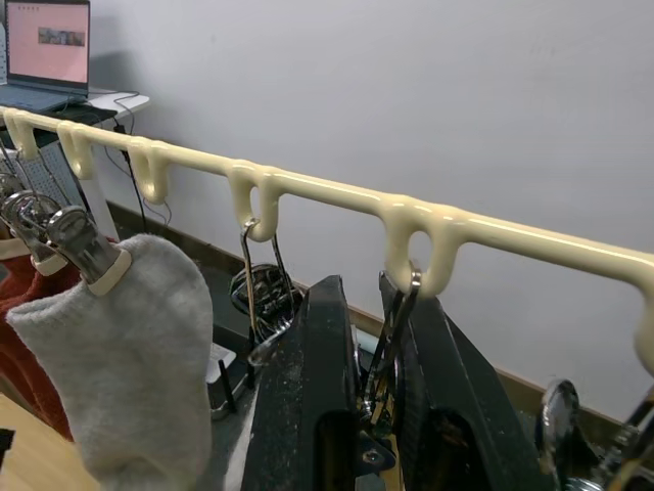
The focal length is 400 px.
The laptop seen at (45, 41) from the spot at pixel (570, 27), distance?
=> 117.8 cm
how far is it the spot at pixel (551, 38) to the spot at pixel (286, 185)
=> 70.8 cm
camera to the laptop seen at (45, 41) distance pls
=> 100.1 cm
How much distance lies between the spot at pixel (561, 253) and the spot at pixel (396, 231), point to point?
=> 2.7 cm
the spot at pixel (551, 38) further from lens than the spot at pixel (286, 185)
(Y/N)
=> Y
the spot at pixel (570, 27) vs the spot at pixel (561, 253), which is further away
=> the spot at pixel (570, 27)
